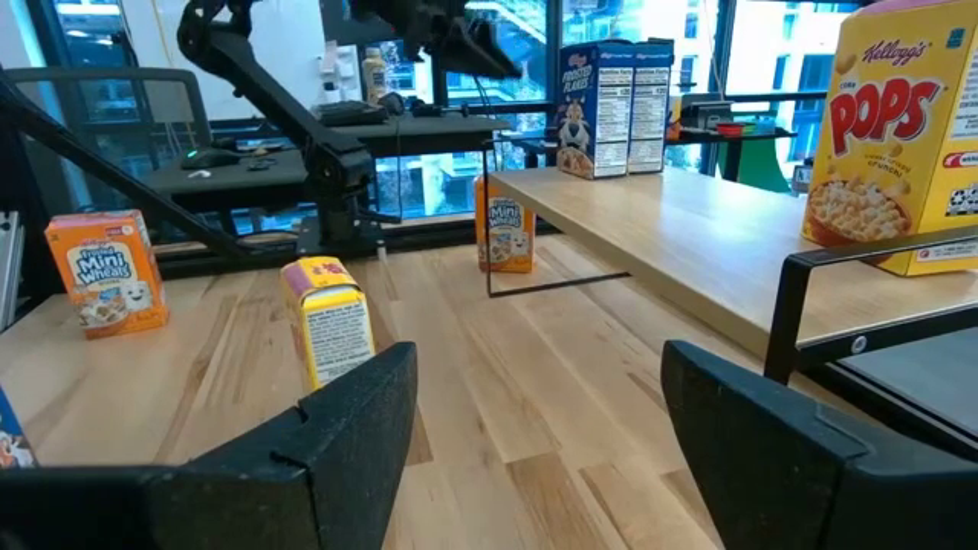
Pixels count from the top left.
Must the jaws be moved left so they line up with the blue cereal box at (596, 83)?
No

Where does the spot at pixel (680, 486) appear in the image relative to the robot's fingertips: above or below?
In the image, the spot at pixel (680, 486) is below the robot's fingertips.

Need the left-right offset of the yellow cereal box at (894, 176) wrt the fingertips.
My estimate is 7.1 inches right.

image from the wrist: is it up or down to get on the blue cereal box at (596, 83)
Needs to go up.

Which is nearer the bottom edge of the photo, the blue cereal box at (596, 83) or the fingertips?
The fingertips are closer to the bottom edge than the blue cereal box at (596, 83).

